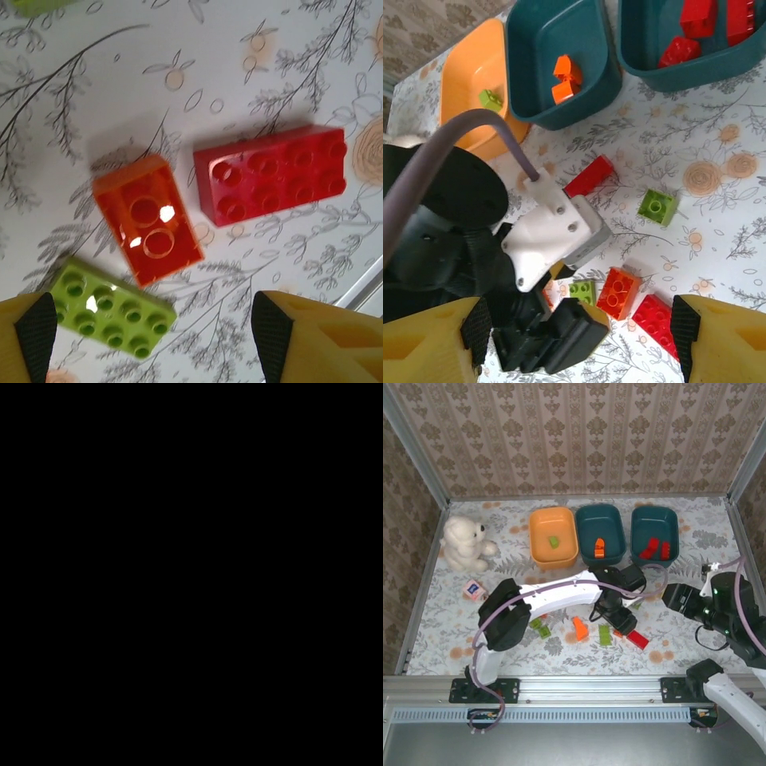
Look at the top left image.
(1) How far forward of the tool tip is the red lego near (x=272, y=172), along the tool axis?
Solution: roughly 5.1 cm
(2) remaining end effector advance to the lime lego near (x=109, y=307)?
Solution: roughly 3.9 cm
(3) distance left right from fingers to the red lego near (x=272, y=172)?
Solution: right by 5.0 cm
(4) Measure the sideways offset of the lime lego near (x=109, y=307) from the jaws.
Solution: left by 2.0 cm
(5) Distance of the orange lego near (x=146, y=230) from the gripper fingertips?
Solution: roughly 3.8 cm
